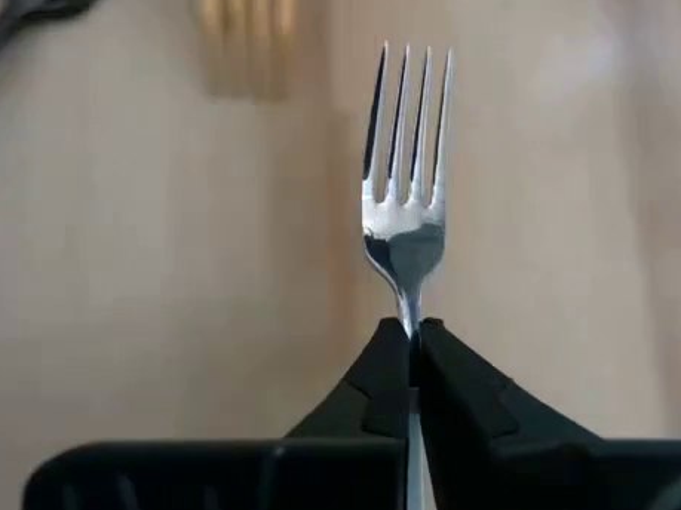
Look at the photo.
What is the distance between the camera and the silver fork near (405, 218)? (Unit: centimeters)
11.5 cm.
what's the real distance the silver fork near (405, 218) to the surface at (327, 283)
(Unit: centimeters)
2.9 cm.
What distance is the surface at (350, 269) from the camera at? (Unit: centimeters)
13.2 cm.
Based on this photo, what's the distance between the surface at (659, 329) and the surface at (537, 421)? (Unit: centimeters)
13.3 cm.
How much distance separates the camera from the surface at (659, 329)? (Unit: centimeters)
16.1 cm.
